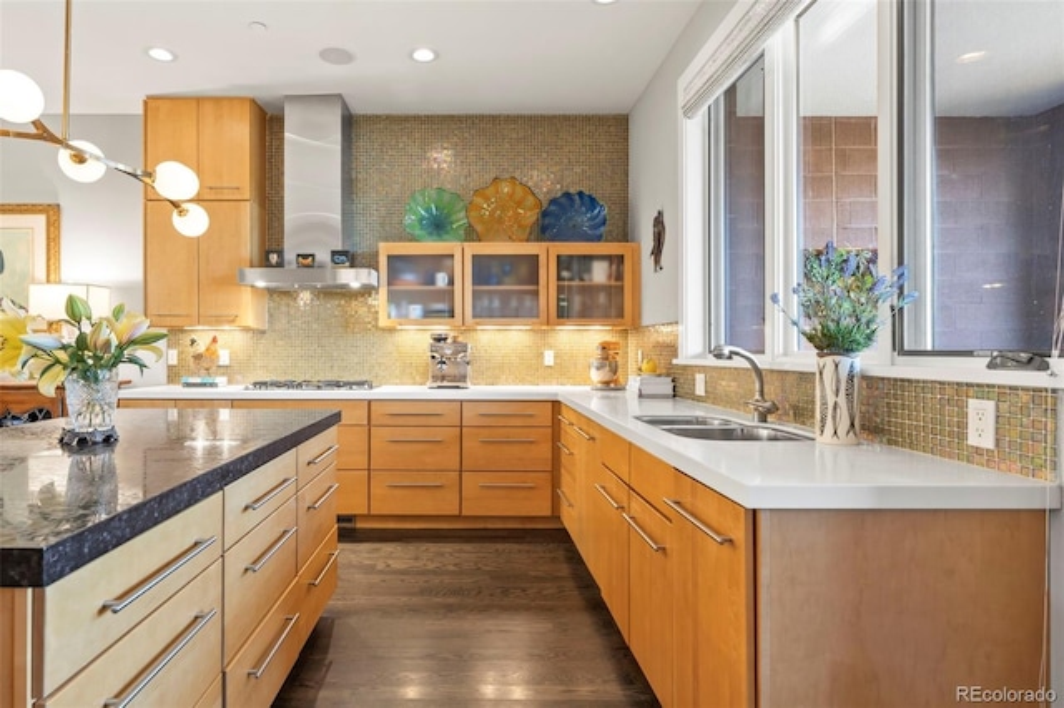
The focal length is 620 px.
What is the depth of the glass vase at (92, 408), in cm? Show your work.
Edge pixels: (99, 371), (99, 444)
True size ≈ 18.4 cm
Apparent size = 444 − 371 = 73 px
Depth = focal length × true size ÷ apparent size = 620 × 18.4 ÷ 73 = 156.3 cm
